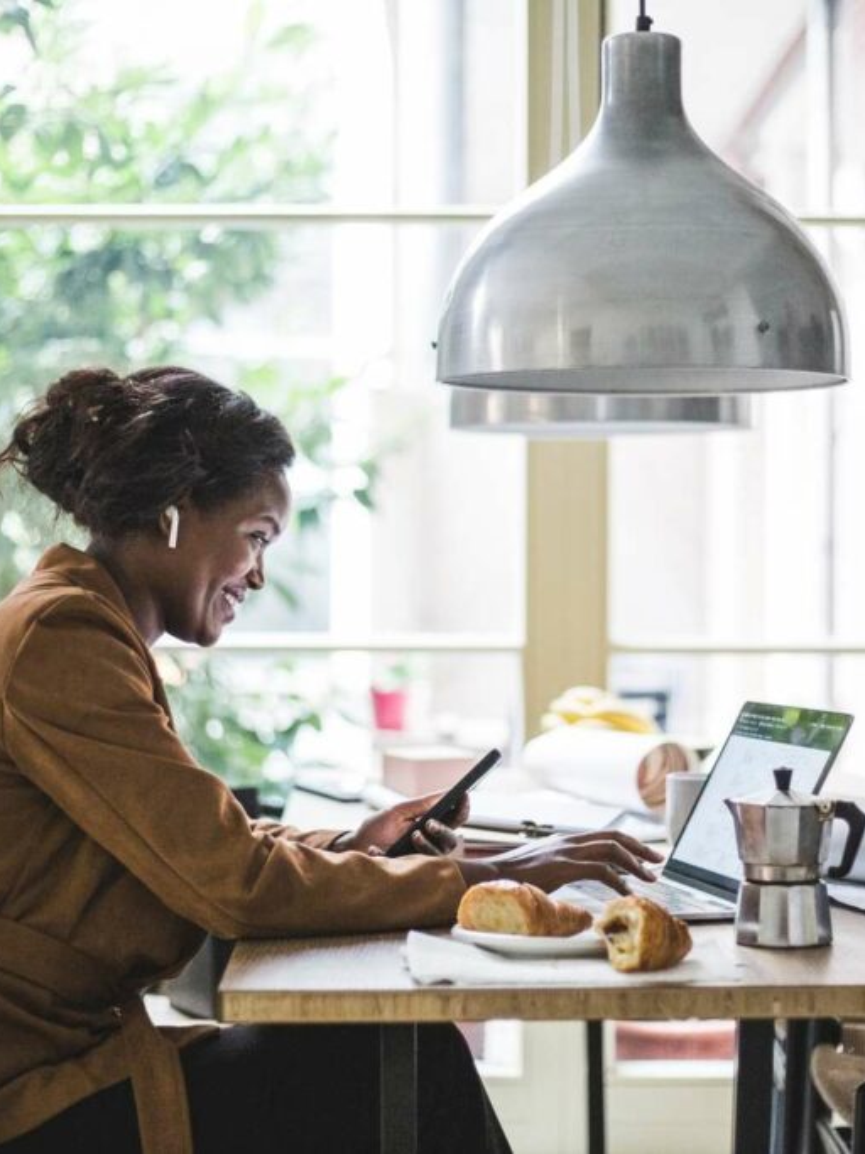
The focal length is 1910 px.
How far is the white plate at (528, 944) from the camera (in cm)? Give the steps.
Edge pixels: (453, 937), (602, 939)
True span ≈ 14.6 cm
Span in the image = √((602 − 453)² + (939 − 937)²) = 149 px
Distance from the camera = focal length × true span ÷ span in the image = 1910 × 14.6 ÷ 149 = 187.2 cm
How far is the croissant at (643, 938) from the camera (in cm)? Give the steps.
Edge pixels: (596, 928), (690, 929)
True span ≈ 8.9 cm
Span in the image = √((690 − 596)² + (929 − 928)²) = 94 px
Distance from the camera = focal length × true span ÷ span in the image = 1910 × 8.9 ÷ 94 = 180.8 cm
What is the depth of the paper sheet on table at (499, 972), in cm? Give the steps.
Edge pixels: (403, 959), (741, 965)
True span ≈ 31.8 cm
Span in the image = √((741 − 403)² + (965 − 959)²) = 338 px
Distance from the camera = focal length × true span ÷ span in the image = 1910 × 31.8 ÷ 338 = 179.7 cm
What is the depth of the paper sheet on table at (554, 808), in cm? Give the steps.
Edge pixels: (470, 806), (624, 814)
True span ≈ 22.9 cm
Span in the image = √((624 − 470)² + (814 − 806)²) = 154 px
Distance from the camera = focal length × true span ÷ span in the image = 1910 × 22.9 ÷ 154 = 284.0 cm
